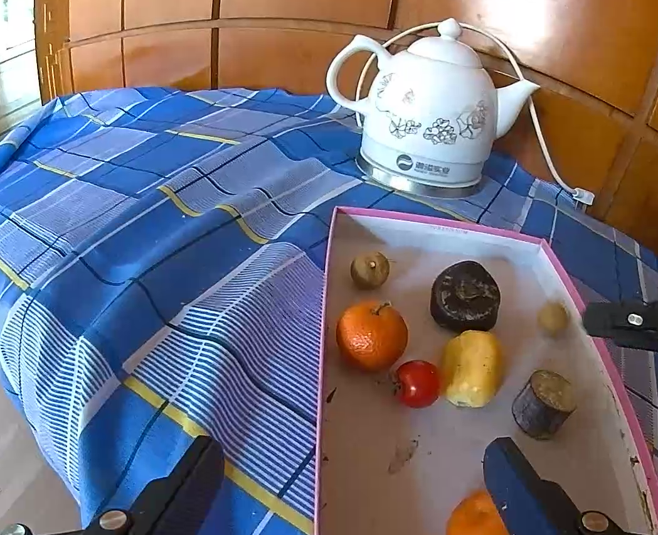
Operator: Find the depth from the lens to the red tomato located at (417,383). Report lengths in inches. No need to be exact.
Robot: Approx. 7 in.
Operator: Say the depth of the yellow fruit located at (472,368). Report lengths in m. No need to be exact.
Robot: Approx. 0.19 m.
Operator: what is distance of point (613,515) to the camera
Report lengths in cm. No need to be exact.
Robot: Approx. 14 cm.
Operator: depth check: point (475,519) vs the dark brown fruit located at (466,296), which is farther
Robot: The dark brown fruit located at (466,296).
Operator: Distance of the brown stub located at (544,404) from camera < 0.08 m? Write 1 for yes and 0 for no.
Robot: 0
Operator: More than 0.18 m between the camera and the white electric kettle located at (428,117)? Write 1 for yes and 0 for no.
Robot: 1
